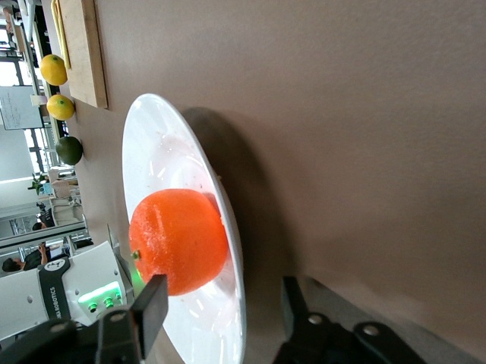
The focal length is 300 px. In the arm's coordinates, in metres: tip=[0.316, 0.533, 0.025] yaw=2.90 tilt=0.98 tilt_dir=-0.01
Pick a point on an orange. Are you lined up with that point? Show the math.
Orange: at (176, 234)
Spot straight below the gripper: (268, 270)
Gap right in the picture ~ -0.032 m
Gap up in the picture ~ 0.026 m
Picture right, in the arm's axes = (cos(yaw), sin(yaw)) = (cos(2.90), sin(2.90)) = (-0.971, 0.239)
Picture up, in the arm's axes = (-sin(yaw), cos(yaw)) = (-0.239, -0.971)
Move = gap right * picture right + gap up * picture up = -0.032 * (-0.971, 0.239) + 0.026 * (-0.239, -0.971) = (0.025, -0.033) m
Goal = tip + move = (0.316, 0.533) + (0.025, -0.033) = (0.341, 0.500) m
Distance to move = sqrt(0.025**2 + (-0.033)**2) = 0.041 m
Lined up (within 0.02 m)? 0.041 >= 0.02, so no
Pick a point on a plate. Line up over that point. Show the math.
Plate: at (164, 157)
Spot straight below the gripper: (268, 270)
Gap right in the picture ~ -0.123 m
Gap up in the picture ~ 0.053 m
Picture right, in the arm's axes = (cos(yaw), sin(yaw)) = (cos(2.90), sin(2.90)) = (-0.971, 0.239)
Picture up, in the arm's axes = (-sin(yaw), cos(yaw)) = (-0.239, -0.971)
Move = gap right * picture right + gap up * picture up = -0.123 * (-0.971, 0.239) + 0.053 * (-0.239, -0.971) = (0.107, -0.081) m
Goal = tip + move = (0.316, 0.533) + (0.107, -0.081) = (0.423, 0.452) m
Distance to move = sqrt(0.107**2 + (-0.081)**2) = 0.134 m
Lined up to begin with (within 0.02 m)? 0.134 >= 0.02, so no
